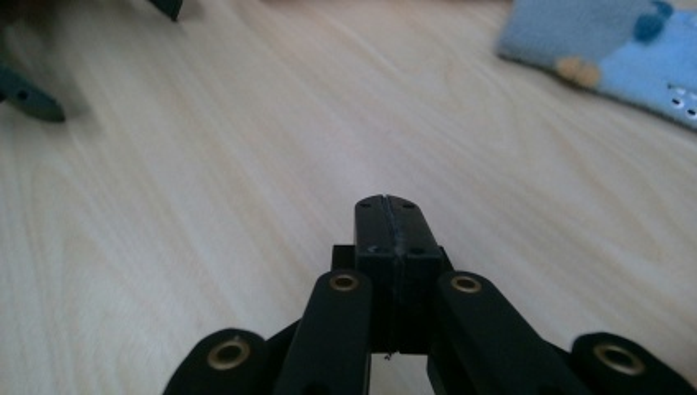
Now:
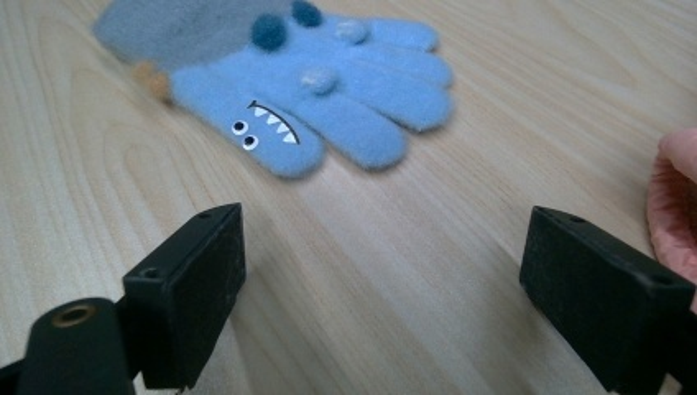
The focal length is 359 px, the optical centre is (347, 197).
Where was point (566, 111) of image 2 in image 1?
[582, 293]
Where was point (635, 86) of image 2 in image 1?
[658, 257]
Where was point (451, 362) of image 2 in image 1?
out of view
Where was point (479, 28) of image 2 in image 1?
[489, 177]
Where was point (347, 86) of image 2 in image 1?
hidden
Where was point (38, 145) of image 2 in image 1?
[30, 340]
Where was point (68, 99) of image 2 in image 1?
[61, 276]
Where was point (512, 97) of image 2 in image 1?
[524, 275]
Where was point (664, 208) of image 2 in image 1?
out of view
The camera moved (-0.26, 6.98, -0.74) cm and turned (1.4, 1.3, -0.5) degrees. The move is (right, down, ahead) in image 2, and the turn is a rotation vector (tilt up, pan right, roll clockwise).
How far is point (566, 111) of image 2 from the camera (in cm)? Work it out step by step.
Same point in image 1: (582, 293)
Lens distortion: small
With the camera's turn undone = (582, 293) rotated by (-1.4, -1.3, 0.5) degrees = (571, 303)
Disparity in y = 303 - 111 = 192 px
Pixels from centre = 303 - 197 = 106 px
Depth = (focal length · move down - pixels from centre · move ahead) / disparity = (359 · 6.98 - 106 · (-0.74)) / 192 = (2505.82 - (-78.44)) / 192 = 2584.26 / 192 = 13.5 cm
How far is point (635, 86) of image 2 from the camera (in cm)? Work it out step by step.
Same point in image 1: (658, 257)
Lens distortion: small
With the camera's turn undone = (658, 257) rotated by (-1.4, -1.3, 0.5) degrees = (645, 267)
Disparity in y = 267 - 86 = 181 px
Pixels from centre = 267 - 197 = 70 px
Depth = (focal length · move down - pixels from centre · move ahead) / disparity = (359 · 6.98 - 70 · (-0.74)) / 181 = (2505.82 - (-51.8)) / 181 = 2557.62 / 181 = 14.1 cm
